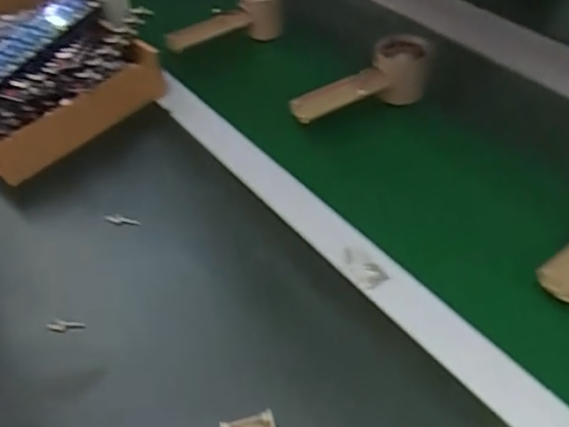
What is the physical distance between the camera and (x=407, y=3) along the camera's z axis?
32.90 inches

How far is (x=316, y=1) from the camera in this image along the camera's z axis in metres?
0.717

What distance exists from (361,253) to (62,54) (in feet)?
1.115

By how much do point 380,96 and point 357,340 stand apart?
0.277m

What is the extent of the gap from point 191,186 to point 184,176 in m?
0.016

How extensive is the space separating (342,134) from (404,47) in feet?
0.366

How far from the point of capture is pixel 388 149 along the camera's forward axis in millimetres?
639

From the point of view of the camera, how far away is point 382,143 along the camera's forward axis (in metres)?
0.635

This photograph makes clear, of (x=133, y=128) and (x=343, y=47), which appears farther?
(x=343, y=47)

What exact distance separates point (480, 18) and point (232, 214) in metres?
0.554

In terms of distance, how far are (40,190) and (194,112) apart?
7.09 inches

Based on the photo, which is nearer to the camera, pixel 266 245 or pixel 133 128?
pixel 266 245

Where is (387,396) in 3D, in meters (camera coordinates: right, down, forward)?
(0.076, 0.135, 0.423)

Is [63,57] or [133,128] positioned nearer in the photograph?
[63,57]

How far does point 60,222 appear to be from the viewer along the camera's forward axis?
54.4 centimetres

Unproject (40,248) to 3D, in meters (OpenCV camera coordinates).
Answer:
(-0.226, 0.033, 0.527)

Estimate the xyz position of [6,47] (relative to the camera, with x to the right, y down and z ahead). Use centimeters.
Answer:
(-26.7, -15.9, 54.6)

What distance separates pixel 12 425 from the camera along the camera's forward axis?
423 mm

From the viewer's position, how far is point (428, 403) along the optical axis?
0.416 meters

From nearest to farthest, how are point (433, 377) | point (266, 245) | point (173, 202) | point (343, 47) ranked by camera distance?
point (433, 377), point (266, 245), point (173, 202), point (343, 47)

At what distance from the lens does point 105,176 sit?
0.559 meters

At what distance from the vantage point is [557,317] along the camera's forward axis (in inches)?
22.82

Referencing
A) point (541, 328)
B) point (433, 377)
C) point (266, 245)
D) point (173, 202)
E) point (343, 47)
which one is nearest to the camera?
point (433, 377)
